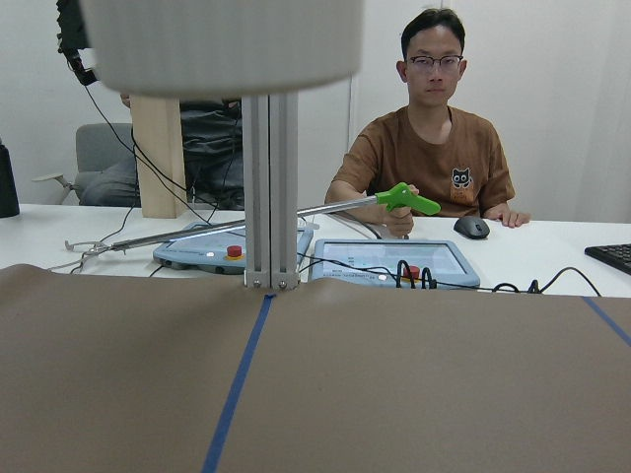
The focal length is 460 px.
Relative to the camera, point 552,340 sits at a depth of 49 cm.
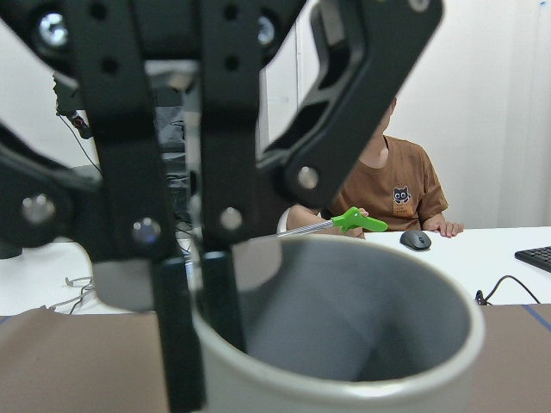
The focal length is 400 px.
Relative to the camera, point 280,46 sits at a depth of 10 cm.
